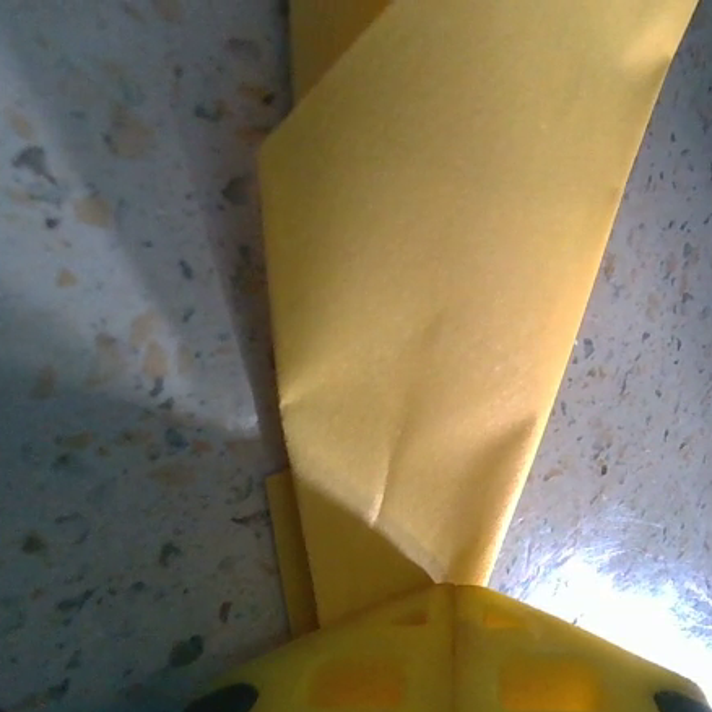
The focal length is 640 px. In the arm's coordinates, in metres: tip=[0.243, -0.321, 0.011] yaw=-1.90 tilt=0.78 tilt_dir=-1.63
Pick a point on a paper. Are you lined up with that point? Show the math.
Paper: pixel (441, 179)
Going straight down, the gripper lands at: (440, 614)
Error right in the picture ~ -0.003 m
Error up in the picture ~ 0.061 m
Picture right, in the arm's axes = (cos(yaw), sin(yaw)) = (cos(-1.90), sin(-1.90)) = (-0.323, -0.946)
Picture up, in the arm's axes = (-sin(yaw), cos(yaw)) = (0.946, -0.323)
Move = error right * picture right + error up * picture up = -0.003 * (-0.323, -0.946) + 0.061 * (0.946, -0.323) = (0.059, -0.017) m
Goal = tip + move = (0.243, -0.321) + (0.059, -0.017) = (0.302, -0.338) m
Distance to move = sqrt(0.059**2 + (-0.017)**2) = 0.061 m
Lined up (within 0.02 m)? 0.061 >= 0.02, so no
